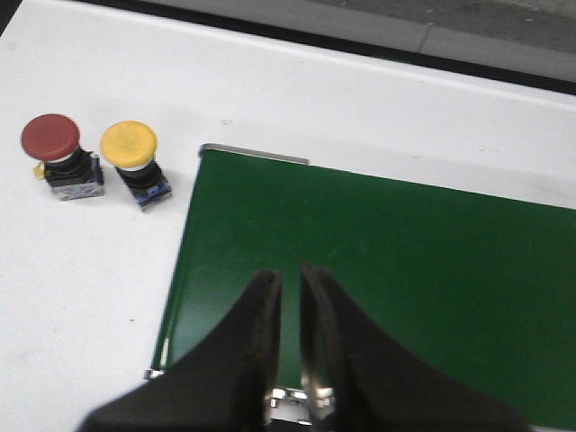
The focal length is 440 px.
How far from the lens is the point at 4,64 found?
0.417m

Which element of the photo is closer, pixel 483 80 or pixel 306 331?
pixel 306 331

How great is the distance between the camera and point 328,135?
41.9 centimetres

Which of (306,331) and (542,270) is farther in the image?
(542,270)

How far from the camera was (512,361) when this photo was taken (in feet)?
0.922

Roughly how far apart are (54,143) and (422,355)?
0.280 m

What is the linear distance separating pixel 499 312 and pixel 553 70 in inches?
11.65

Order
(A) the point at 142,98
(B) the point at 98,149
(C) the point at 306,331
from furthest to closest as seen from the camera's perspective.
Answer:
(A) the point at 142,98, (B) the point at 98,149, (C) the point at 306,331

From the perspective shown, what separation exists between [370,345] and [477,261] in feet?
0.853

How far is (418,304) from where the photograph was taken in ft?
0.951

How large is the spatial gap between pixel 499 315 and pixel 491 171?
0.173m

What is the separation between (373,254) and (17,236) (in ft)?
0.890

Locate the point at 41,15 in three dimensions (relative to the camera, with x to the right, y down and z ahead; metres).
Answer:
(-0.247, -0.182, 0.448)

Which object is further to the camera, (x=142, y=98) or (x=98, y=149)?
(x=142, y=98)

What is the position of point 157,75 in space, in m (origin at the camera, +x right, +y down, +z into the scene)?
(-0.127, -0.118, 0.429)

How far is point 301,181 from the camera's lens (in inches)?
12.56

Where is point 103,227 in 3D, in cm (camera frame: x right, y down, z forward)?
(-14.9, 2.3, 35.9)

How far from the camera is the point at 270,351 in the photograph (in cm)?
9.0

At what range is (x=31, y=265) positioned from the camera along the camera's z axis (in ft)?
1.111

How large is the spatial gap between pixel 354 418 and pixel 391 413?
0.011 meters

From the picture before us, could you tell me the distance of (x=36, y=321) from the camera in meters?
0.322

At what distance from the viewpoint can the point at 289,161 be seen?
0.324 meters

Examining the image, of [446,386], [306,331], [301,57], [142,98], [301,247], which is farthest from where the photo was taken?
[301,57]
